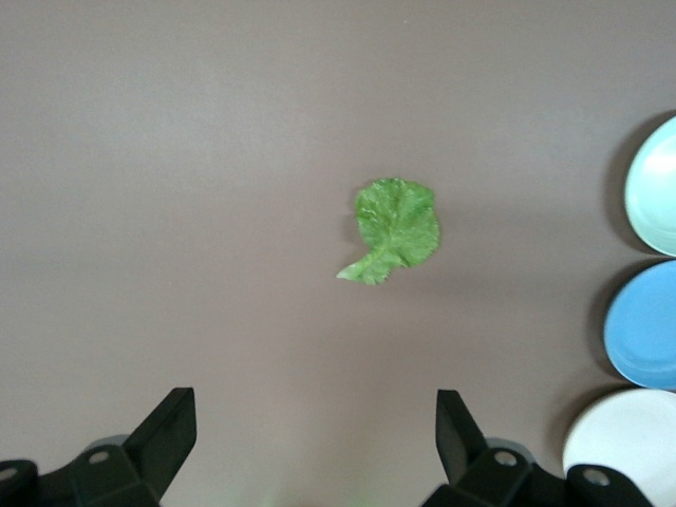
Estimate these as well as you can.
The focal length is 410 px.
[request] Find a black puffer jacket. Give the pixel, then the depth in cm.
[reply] not visible
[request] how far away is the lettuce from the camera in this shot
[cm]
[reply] 56.3
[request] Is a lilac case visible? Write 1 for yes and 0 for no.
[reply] 0
